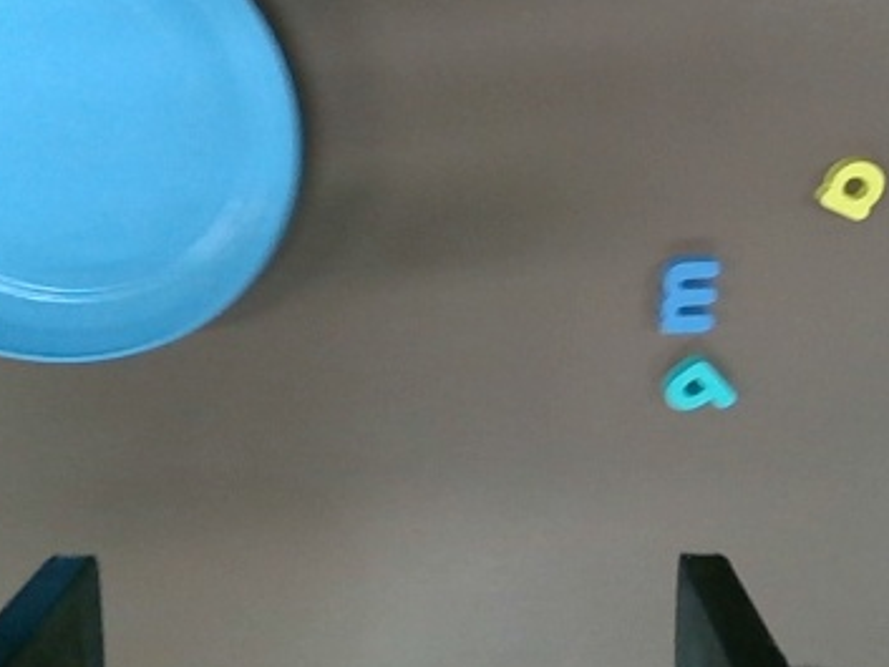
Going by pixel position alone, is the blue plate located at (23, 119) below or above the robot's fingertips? above
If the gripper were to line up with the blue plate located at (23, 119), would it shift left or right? left
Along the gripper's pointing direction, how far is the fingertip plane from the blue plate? ~22.6 cm
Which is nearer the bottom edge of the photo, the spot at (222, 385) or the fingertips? the fingertips
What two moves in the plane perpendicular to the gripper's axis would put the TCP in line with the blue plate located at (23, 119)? left 15.9 cm and up 7.7 cm
